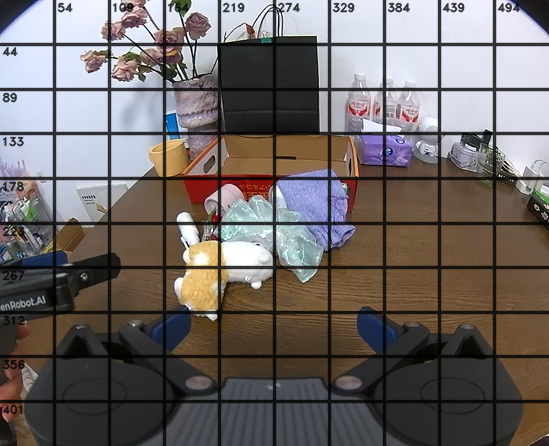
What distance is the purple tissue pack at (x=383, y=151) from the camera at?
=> 566 mm
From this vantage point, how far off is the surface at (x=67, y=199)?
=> 1148 mm
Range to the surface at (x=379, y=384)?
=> 53 mm
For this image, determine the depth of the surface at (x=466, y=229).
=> 405 mm
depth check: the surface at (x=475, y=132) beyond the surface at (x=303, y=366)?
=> Yes
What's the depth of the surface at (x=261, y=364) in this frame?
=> 263 mm
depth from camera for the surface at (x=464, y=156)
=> 577 mm
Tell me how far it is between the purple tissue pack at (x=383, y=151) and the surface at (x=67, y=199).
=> 1636 mm
